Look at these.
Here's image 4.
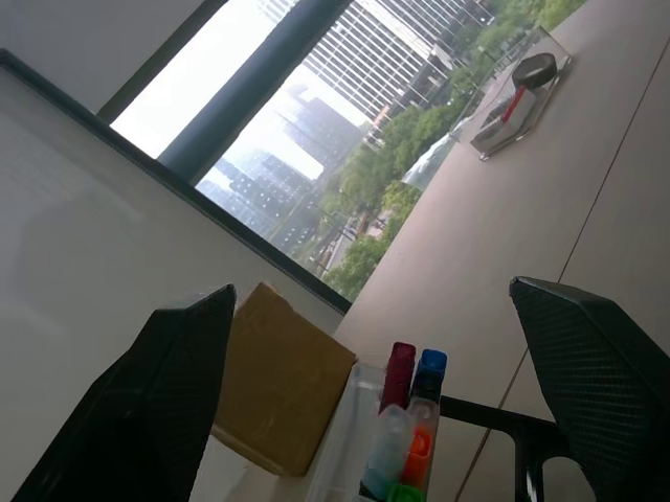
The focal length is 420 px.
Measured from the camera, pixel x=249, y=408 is 35.7 centimeters away.
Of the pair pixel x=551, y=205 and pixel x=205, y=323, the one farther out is pixel x=551, y=205.
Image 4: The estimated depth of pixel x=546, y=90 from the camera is 47.5 centimeters.
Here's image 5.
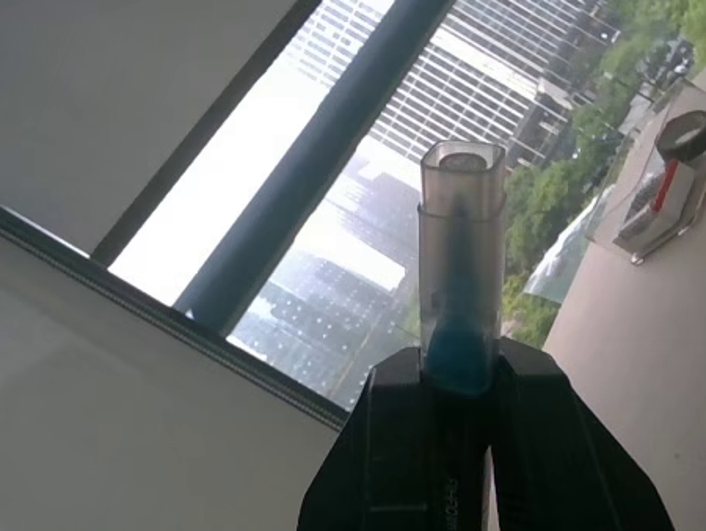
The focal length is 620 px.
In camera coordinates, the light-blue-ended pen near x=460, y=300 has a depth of 8.1 centimeters.
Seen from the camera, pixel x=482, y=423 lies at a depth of 8.3 centimeters.
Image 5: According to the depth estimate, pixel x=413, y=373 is 8.4 centimeters from the camera.
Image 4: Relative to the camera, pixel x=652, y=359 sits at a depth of 6.4 centimeters.
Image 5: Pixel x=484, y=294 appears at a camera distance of 8.1 centimeters.
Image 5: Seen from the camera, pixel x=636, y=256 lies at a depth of 53.6 centimeters.
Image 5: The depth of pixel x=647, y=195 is 52.2 centimeters.
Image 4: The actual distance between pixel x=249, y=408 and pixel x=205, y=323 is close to 30.4 centimeters.
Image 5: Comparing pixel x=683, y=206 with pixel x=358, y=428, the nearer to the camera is pixel x=358, y=428.
